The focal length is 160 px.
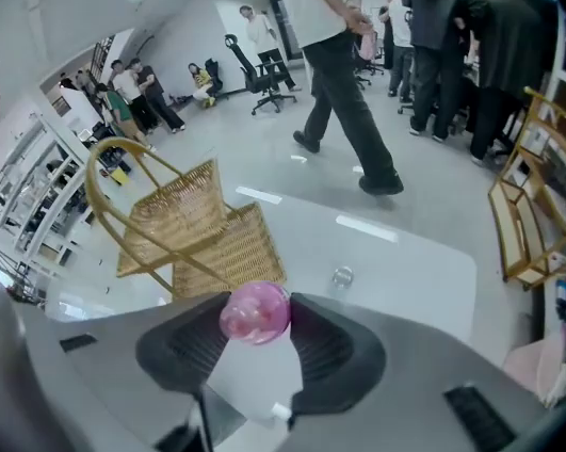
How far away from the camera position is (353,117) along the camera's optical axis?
671mm

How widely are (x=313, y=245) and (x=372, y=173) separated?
0.70m

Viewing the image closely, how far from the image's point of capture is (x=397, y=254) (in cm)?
32.5

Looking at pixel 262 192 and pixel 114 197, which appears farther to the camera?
pixel 114 197

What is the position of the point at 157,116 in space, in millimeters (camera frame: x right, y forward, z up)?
(-2689, 2403, 2399)

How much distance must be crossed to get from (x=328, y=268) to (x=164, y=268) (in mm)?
464

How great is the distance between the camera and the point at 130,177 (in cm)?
199.3

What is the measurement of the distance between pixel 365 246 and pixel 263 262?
229 mm

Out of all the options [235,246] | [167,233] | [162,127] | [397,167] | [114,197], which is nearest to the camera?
[167,233]

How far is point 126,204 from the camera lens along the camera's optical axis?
152.2 centimetres

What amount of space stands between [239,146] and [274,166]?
24.55 inches

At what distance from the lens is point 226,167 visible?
4.541 feet

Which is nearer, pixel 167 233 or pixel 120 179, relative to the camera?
pixel 167 233

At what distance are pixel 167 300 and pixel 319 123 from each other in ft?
4.23

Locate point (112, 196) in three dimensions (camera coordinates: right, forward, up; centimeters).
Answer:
(-287.8, 180.5, 47.0)

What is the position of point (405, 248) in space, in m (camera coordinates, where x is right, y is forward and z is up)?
(0.280, 0.326, -0.054)

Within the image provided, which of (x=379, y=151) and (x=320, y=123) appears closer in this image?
(x=379, y=151)

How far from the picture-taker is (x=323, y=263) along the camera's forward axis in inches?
13.68

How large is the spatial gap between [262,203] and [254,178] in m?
0.83

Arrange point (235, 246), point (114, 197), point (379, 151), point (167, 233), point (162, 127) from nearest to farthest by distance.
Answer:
point (167, 233), point (235, 246), point (379, 151), point (114, 197), point (162, 127)

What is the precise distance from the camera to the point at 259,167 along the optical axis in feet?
4.20

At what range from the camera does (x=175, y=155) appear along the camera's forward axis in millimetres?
1893

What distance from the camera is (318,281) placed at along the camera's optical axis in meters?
0.33
